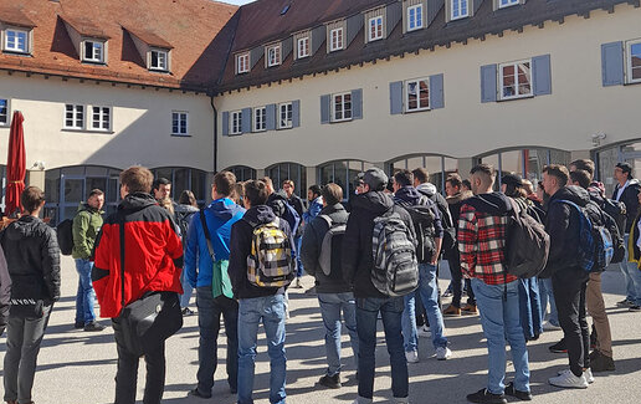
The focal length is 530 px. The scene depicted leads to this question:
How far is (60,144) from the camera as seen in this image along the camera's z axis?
73.4ft

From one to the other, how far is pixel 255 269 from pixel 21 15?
23034 millimetres

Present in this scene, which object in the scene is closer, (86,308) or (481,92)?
(86,308)

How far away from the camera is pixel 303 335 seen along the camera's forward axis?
6.96 meters

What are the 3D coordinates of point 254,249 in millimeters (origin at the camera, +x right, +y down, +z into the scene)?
(-519, 370, 4199)

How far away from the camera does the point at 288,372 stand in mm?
5472

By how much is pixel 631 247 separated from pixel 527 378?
3210 millimetres

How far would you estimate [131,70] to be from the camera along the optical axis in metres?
23.9

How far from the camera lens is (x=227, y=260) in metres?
4.63

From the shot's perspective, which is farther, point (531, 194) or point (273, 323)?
point (531, 194)

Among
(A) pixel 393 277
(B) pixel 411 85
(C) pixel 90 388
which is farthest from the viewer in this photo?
(B) pixel 411 85

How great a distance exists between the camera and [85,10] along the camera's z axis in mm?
25143

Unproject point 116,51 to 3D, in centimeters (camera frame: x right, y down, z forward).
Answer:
(-916, -674, 2426)

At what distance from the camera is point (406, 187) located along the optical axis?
18.9 ft

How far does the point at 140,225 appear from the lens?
154 inches

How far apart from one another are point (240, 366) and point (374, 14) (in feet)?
62.0

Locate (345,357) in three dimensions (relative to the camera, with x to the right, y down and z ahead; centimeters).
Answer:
(29, 173, 596)

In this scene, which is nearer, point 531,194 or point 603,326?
point 603,326

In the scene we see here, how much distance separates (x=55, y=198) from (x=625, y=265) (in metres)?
21.2

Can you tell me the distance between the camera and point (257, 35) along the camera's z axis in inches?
1068

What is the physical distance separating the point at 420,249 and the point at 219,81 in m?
22.9

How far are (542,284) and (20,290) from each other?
613cm

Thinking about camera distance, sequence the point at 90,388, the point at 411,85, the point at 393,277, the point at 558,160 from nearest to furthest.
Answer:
the point at 393,277, the point at 90,388, the point at 558,160, the point at 411,85
